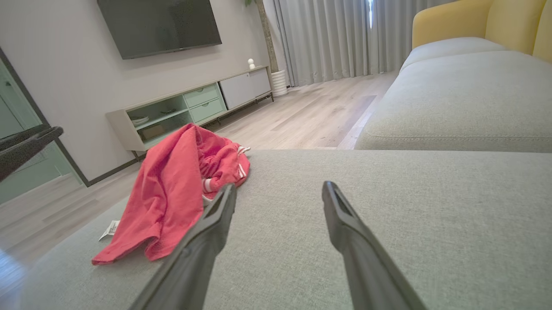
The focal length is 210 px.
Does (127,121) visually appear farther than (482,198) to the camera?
Yes

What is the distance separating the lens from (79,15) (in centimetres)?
156.0

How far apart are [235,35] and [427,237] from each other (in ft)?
10.88

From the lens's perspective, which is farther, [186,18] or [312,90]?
[312,90]

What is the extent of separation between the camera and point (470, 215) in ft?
0.64

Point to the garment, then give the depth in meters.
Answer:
[177, 190], 0.302 meters

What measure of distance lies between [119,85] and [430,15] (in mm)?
2940

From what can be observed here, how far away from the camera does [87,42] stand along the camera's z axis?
63.86 inches

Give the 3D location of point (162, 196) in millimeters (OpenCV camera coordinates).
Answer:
(-176, 38, 327)

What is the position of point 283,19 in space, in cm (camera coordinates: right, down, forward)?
(11.0, -250.7, 342.5)

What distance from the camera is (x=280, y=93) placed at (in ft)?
10.81

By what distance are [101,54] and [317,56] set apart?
288.7 cm

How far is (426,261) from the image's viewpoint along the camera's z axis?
0.17 metres

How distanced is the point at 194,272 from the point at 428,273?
0.18 meters

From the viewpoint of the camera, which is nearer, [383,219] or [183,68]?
[383,219]

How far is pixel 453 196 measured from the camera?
22.0cm

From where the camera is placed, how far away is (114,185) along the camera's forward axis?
64.56 inches

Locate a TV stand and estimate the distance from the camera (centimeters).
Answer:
[189, 107], 204.7 centimeters

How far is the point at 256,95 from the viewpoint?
8.998 ft
